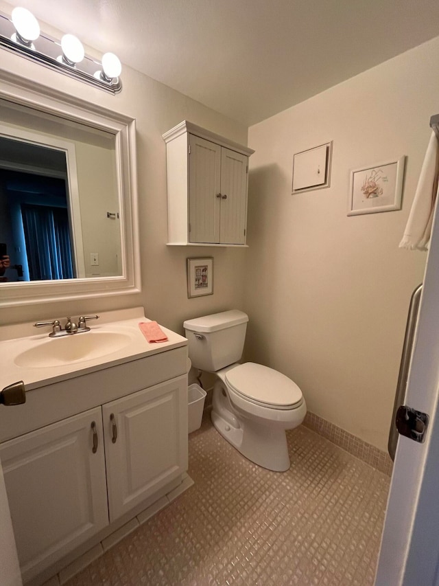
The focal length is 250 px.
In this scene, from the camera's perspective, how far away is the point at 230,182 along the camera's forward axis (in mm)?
1609

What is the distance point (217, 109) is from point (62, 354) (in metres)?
1.75

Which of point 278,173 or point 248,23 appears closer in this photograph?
point 248,23

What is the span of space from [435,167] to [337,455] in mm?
1605

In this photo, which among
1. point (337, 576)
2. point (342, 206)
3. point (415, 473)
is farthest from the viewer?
point (342, 206)

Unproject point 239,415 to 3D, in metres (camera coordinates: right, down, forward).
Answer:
(0.12, 0.75, 1.53)

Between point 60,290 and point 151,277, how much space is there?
19.0 inches

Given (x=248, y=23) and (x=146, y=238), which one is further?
(x=146, y=238)

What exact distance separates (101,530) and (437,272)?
4.79 ft

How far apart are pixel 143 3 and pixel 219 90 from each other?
596 mm

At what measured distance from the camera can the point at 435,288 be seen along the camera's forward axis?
0.43m

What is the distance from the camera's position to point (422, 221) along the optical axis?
0.80 metres

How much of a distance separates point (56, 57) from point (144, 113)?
1.37 ft

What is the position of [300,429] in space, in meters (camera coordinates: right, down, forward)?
(0.58, 0.96, 1.77)

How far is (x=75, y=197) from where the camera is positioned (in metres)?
1.24

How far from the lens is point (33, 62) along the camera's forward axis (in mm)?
1048

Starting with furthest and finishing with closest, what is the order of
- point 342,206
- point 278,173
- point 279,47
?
point 278,173
point 342,206
point 279,47

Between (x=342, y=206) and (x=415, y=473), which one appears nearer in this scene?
(x=415, y=473)

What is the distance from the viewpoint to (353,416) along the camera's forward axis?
1.54 meters

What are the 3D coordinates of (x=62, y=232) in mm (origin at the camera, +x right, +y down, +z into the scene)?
(-763, -294, 1213)

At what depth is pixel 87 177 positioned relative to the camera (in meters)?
1.27

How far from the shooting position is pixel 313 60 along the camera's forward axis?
1.24 meters

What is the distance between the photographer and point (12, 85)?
1.02 m
